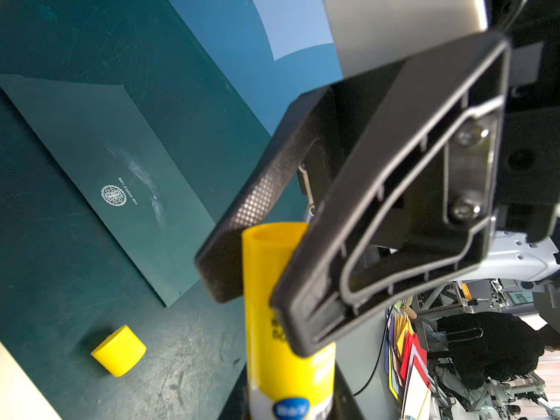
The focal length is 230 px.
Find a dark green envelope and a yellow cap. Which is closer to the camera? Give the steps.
Dark green envelope: at (89, 124), depth ≈ 22.4 cm
Yellow cap: at (119, 352), depth ≈ 17.0 cm
Compare the depths: 17.0 < 22.4
Closer to the camera: yellow cap
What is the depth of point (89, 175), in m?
0.209
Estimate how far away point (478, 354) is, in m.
1.958
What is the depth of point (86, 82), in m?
0.237
